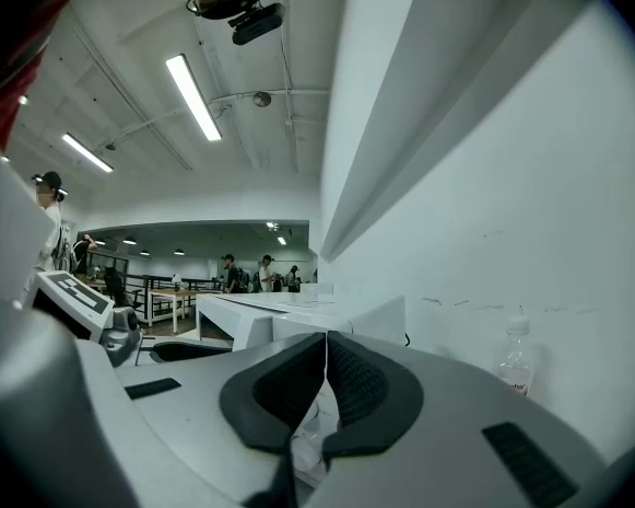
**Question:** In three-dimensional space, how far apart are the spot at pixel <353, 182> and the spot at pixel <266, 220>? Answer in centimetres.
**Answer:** Best guess: 242.8 centimetres.

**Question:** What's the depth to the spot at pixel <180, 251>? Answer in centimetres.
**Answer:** Its depth is about 439.2 centimetres.

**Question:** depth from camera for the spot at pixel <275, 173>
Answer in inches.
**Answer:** I'd estimate 117.1 inches.

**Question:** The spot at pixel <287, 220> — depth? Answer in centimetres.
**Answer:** The spot at pixel <287, 220> sits about 289.0 centimetres away.

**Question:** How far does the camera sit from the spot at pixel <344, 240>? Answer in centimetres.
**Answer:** Maybe 150.2 centimetres.

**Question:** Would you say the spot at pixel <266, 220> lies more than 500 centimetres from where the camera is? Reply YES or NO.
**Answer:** NO

